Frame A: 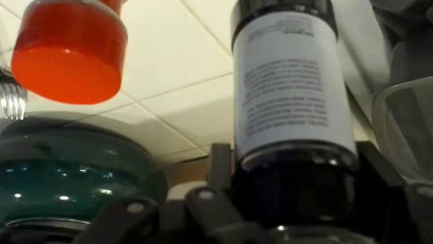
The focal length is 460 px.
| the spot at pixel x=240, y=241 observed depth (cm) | 9.7 |
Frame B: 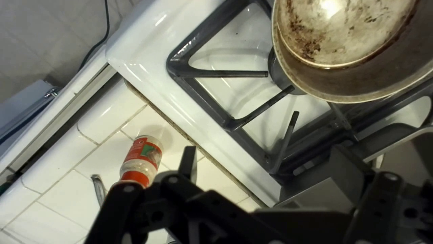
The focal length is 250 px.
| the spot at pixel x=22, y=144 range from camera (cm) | 43.0 |
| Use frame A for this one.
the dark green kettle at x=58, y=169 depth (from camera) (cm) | 43.3 |
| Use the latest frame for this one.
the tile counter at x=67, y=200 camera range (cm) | 42.0 |
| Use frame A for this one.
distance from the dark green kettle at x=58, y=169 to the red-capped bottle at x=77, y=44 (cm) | 28.7 |
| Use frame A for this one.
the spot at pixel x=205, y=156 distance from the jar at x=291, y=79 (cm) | 38.1 |
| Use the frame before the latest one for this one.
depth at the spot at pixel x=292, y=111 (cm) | 15.0 |
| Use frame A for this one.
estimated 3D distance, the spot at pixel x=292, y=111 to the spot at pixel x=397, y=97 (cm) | 20.0 |
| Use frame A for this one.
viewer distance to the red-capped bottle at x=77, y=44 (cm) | 17.3 |
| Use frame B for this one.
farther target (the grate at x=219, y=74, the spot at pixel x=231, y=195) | spot at pixel x=231, y=195 |
